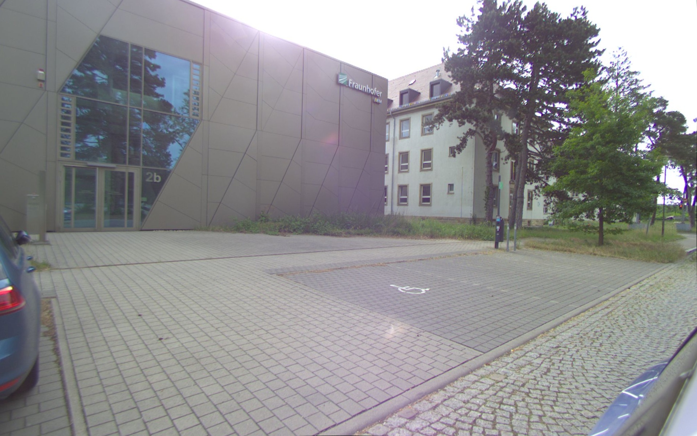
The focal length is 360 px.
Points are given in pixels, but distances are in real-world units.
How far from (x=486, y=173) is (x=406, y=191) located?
1299 centimetres

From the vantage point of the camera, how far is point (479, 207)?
33.0m

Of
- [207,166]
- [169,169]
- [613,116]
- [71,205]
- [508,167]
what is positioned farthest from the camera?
[508,167]

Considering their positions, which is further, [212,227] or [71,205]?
[212,227]

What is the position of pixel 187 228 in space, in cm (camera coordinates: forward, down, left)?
(1622, 65, 705)

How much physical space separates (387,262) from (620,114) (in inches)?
526

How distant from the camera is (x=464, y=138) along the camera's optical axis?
31.3 metres

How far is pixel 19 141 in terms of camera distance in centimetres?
1244

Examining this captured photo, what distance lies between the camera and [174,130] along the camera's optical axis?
37217 mm

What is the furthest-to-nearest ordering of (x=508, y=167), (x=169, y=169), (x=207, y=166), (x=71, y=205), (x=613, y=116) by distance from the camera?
(x=508, y=167), (x=613, y=116), (x=207, y=166), (x=169, y=169), (x=71, y=205)

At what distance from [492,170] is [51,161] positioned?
108ft

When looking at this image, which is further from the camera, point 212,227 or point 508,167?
point 508,167

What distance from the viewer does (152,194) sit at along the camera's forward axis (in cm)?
1523

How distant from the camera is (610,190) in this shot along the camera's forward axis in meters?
16.1

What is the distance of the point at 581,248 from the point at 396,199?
2451 cm

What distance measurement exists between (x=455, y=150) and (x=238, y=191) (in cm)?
2042

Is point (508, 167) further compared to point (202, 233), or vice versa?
point (508, 167)

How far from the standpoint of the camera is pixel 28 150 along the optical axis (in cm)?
1261

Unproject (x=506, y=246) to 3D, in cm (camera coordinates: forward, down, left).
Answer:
(1557, 138, -703)

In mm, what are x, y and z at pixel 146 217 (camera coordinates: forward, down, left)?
(15085, 138, 8248)

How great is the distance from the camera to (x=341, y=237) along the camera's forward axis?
1619 centimetres

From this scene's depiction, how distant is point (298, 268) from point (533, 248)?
1216 centimetres

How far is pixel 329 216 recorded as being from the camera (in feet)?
62.3
